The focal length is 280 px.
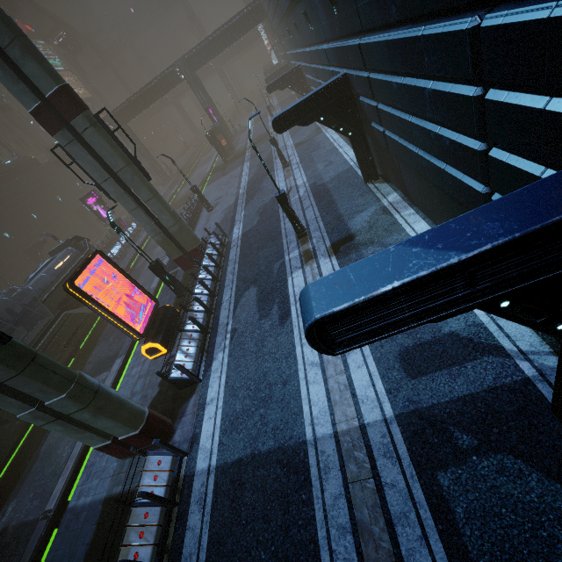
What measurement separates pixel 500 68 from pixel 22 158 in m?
58.4

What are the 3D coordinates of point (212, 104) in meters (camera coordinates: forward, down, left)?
(43.97, -27.69, 10.79)

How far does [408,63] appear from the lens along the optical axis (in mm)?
6219

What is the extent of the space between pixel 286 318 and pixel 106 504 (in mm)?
8080

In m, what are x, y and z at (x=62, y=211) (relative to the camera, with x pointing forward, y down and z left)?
(43.31, -10.76, 33.63)

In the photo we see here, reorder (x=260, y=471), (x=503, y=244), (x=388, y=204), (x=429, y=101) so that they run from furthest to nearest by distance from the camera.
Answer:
1. (x=388, y=204)
2. (x=260, y=471)
3. (x=429, y=101)
4. (x=503, y=244)

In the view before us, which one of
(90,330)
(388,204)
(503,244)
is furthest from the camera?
(90,330)

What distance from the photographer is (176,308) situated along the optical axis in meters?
15.3

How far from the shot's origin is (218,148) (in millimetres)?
34719

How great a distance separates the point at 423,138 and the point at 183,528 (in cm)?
1161

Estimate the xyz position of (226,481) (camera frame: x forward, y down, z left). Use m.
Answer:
(7.35, 5.25, 1.44)

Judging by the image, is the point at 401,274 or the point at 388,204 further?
the point at 388,204

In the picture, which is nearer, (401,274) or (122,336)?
(401,274)

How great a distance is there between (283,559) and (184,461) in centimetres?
396

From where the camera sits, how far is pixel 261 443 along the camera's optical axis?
25.0 ft

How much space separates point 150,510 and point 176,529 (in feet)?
2.68

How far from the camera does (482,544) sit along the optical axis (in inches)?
179

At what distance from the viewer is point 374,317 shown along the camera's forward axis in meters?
2.94

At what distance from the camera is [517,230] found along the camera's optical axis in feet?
7.90

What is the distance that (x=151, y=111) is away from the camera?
71.2 meters

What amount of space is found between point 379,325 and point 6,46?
1707 cm

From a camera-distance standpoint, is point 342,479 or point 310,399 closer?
point 342,479

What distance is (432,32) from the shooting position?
4.93 meters
